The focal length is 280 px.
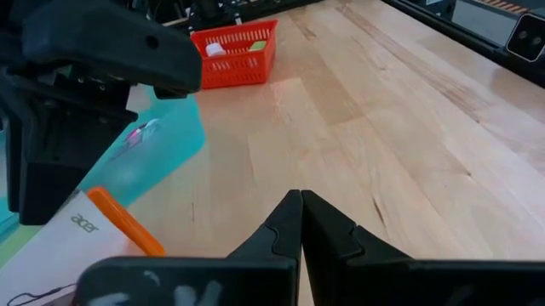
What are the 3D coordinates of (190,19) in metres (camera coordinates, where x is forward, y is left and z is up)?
(0.646, 0.200, 0.323)

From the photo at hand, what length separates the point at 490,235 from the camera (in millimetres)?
202

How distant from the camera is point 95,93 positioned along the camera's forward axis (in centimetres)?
14.2

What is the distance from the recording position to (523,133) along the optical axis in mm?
264

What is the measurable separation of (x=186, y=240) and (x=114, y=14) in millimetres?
199

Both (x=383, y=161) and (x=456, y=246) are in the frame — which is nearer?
(x=456, y=246)

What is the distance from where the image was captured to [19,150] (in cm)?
14.1

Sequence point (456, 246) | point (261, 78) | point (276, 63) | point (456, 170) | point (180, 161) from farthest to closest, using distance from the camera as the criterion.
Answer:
point (276, 63) → point (261, 78) → point (180, 161) → point (456, 170) → point (456, 246)

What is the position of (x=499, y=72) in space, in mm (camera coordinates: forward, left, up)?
(336, -277, 103)

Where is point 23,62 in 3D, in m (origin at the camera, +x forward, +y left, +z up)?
(0.121, 0.111, 0.041)

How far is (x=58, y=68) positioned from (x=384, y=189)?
24.4 centimetres

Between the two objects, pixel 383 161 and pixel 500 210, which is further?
pixel 383 161

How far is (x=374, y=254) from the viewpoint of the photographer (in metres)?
0.059

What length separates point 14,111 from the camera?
0.434ft

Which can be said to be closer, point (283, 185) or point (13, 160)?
point (13, 160)

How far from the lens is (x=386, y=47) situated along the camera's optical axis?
0.432 m

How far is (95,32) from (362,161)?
240mm

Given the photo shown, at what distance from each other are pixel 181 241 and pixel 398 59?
0.373 meters

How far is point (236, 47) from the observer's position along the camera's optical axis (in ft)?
1.540

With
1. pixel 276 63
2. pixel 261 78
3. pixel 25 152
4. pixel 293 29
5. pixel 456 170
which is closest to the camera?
pixel 25 152

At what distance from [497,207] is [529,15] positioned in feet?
0.801

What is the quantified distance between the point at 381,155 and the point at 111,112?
23.5cm

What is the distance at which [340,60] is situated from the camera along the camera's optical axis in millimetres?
428
